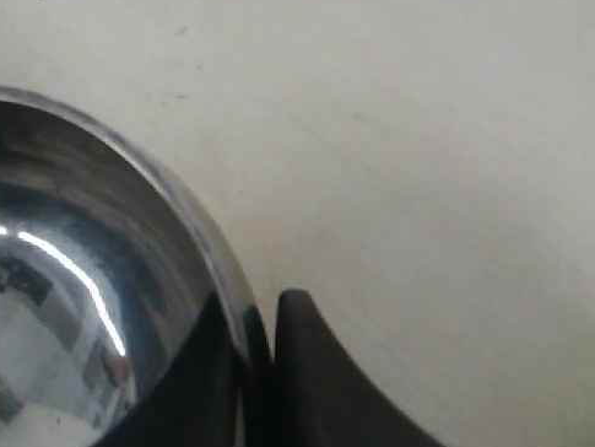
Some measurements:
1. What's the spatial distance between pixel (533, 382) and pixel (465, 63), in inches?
4.6 inches
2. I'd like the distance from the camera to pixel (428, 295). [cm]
23.0 centimetres
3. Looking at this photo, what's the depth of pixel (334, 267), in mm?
233 millimetres
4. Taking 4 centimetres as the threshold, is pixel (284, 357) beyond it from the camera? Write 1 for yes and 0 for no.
1
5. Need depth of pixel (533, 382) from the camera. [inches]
8.9 inches
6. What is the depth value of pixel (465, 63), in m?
0.231 metres
